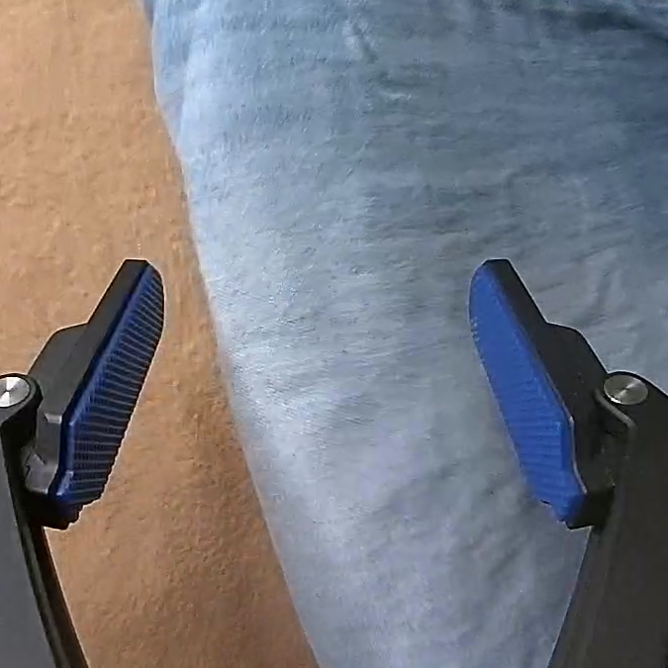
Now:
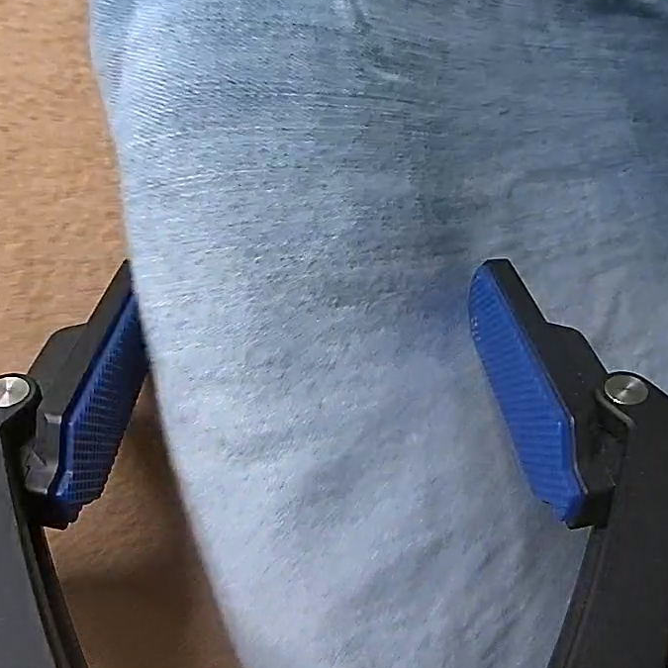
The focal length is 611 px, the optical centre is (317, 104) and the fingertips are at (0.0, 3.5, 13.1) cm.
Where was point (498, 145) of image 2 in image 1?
[494, 145]
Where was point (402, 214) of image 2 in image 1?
[409, 201]
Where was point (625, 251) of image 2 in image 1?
[616, 236]
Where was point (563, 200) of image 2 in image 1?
[556, 191]
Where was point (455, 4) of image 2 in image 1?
[452, 30]
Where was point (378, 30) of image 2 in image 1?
[384, 58]
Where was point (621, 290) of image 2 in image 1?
[612, 269]
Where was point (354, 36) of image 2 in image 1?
[364, 64]
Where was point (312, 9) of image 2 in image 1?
[328, 46]
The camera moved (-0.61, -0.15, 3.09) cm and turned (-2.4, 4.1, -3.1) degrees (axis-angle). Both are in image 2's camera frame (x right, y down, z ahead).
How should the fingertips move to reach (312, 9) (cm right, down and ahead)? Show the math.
Match in image 1: (328, 46)
Lens distortion: small
Corrected for the turn = (328, 46) rotated by (2.4, -4.1, 3.1) degrees = (288, 19)
Parallax in x = 288 - 312 = -24 px
Pixels from centre = 288 - 317 = -29 px
Depth = (focal length * move right - pixels from centre * move ahead) / parallax = (611 * (-0.61) - (-29) * 3.09) / (-24) = (-372.71 - (-89.61)) / (-24) = -283.1 / (-24) = 11.8 cm
Right of the camera = (x - centre x) * depth / focal length = (312 - 317) * 11.8 / 611 = -0.1 cm
Down from the camera = (y - centre y) * depth / focal length = (9 - 104) * 11.8 / 611 = -1.8 cm
Offset = (right, down, depth) - fingertips = (-0.1, -1.8, 11.8) - (0.0, 3.5, 13.1) = (-0.1, -5.3, -1.3) cm
Between the fingers? no
